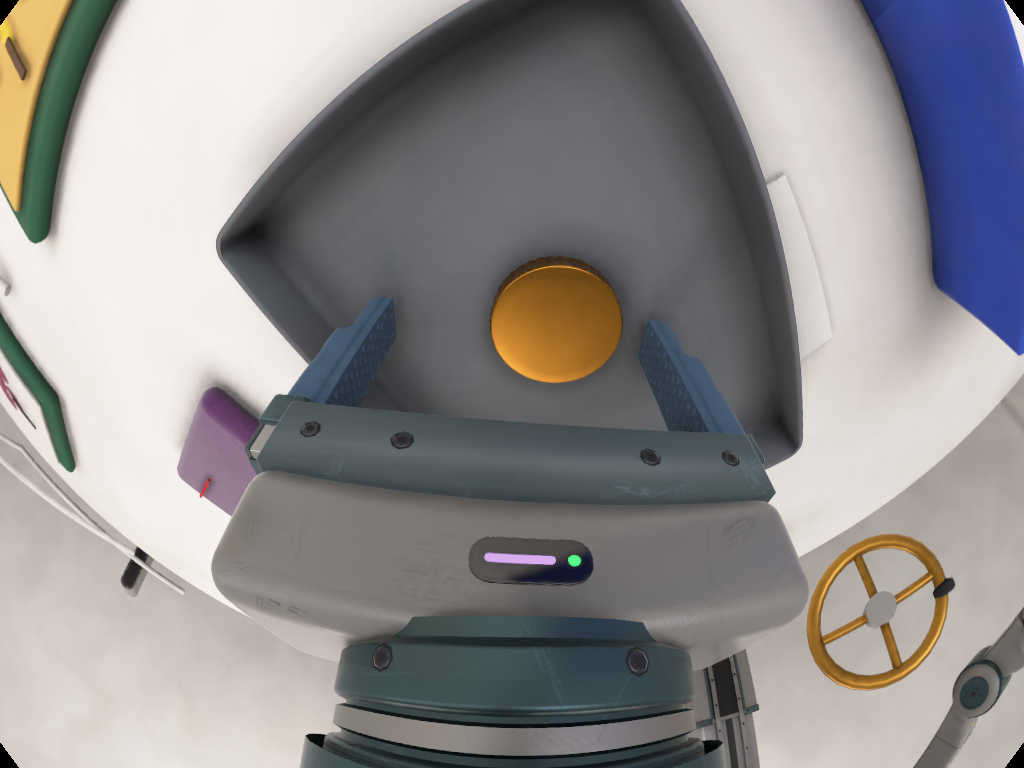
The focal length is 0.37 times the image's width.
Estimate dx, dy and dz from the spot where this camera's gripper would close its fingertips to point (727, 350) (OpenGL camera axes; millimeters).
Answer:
(109, -8, -12)

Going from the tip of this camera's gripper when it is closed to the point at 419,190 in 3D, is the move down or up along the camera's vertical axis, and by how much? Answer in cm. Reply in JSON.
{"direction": "up", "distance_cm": 5.4}

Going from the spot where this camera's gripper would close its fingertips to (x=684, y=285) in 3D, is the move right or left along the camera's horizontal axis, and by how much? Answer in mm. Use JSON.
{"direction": "right", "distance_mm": 75}

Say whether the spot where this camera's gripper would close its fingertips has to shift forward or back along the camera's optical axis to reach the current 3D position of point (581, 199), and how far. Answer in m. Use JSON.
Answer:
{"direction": "back", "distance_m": 0.025}

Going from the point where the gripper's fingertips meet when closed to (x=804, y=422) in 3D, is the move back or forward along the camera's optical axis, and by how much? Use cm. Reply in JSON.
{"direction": "forward", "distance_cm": 5.5}

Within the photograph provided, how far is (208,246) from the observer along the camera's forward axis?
151mm

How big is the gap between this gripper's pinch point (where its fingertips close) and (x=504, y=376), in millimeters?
36

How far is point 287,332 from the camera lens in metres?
0.145

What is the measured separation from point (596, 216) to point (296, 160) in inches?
4.79

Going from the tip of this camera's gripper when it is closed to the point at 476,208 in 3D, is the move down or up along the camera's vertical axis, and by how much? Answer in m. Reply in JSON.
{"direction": "up", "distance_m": 0.046}

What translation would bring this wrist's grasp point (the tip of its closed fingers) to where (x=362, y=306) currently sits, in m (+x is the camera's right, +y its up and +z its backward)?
(-0.075, 0.012, -0.007)

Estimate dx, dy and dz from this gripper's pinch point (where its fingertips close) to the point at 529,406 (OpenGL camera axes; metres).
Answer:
(0.006, -0.037, -0.039)

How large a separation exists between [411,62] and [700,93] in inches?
4.03

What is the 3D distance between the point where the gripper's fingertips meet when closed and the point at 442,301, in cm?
3.8

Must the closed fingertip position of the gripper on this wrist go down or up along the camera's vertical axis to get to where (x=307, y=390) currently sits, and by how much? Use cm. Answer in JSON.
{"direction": "down", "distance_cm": 2.7}

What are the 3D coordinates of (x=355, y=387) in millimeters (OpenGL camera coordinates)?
(-52, -1, -118)

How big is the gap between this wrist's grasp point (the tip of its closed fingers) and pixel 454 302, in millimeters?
32

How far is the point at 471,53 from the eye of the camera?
0.335 feet

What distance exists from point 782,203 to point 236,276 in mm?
248

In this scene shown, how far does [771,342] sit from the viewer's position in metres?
0.164
